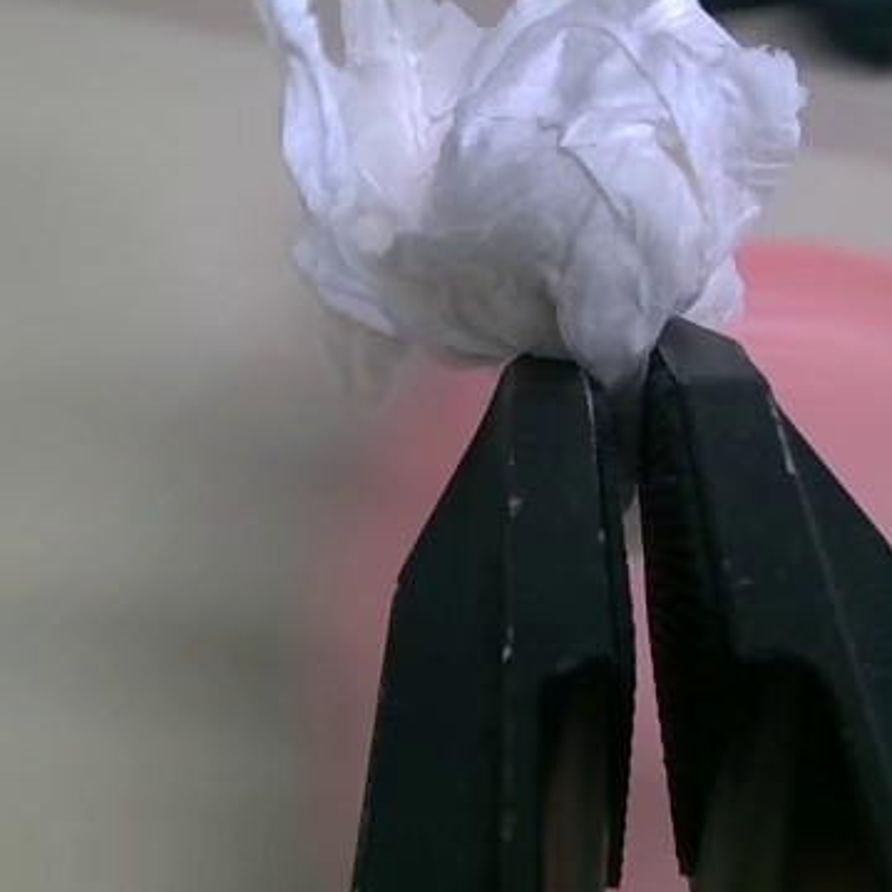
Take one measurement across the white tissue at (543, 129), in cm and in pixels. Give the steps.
Real size ≈ 5.4 cm
Edges: (282, 138), (796, 122)
Size in the image = √((796 - 282)² + (138 - 122)²) = 514 px
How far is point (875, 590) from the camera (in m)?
0.064
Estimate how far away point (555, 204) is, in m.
0.082
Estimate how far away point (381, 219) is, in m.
0.099
